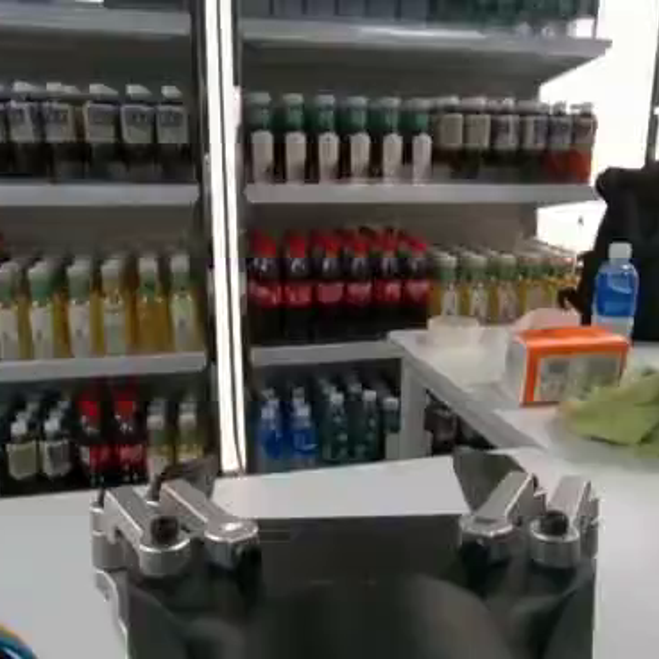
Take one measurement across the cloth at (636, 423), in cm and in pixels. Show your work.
Physical size ≈ 8.9 cm
Edge pixels: (623, 378), (646, 453)
Size in the image = √((646 − 623)² + (453 − 378)²) = 78 px
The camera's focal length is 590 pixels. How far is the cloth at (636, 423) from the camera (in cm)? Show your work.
Depth = focal length × physical size ÷ size in the image = 590 × 8.9 ÷ 78 = 67.3 cm
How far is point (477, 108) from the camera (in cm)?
137.4
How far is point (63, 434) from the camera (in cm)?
129.8
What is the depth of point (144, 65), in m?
1.45
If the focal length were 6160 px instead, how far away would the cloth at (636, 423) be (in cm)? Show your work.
Depth = focal length × physical size ÷ size in the image = 6160 × 8.9 ÷ 78 = 702.9 cm
